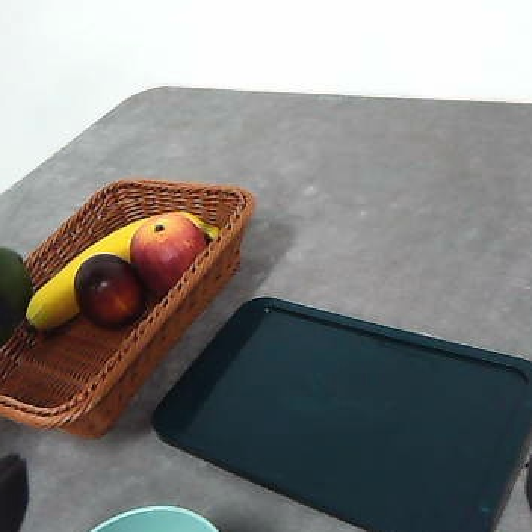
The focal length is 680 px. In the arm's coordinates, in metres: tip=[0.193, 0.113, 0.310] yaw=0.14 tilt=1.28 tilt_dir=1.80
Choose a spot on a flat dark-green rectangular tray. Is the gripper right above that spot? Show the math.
Flat dark-green rectangular tray: pixel (363, 420)
Going straight down, the gripper lands: below the image
Gap right in the image ≈ -0.015 m
Gap up in the image ≈ 0.255 m
Image right, in the arm's axes = (cos(yaw), sin(yaw)) = (cos(0.14), sin(0.14)) = (0.990, 0.140)
Image up, in the arm's axes = (-sin(yaw), cos(yaw)) = (-0.140, 0.990)
Move = gap right × image right + gap up × image up = -0.015 × (0.990, 0.140) + 0.255 × (-0.140, 0.990) = (-0.051, 0.250) m
Goal = tip + move = (0.193, 0.113) + (-0.051, 0.250) = (0.142, 0.363) m
Distance to move = √((-0.051)² + 0.250²) = 0.255 m
Lined up (within 0.02 m)? 0.255 ≥ 0.02, so no
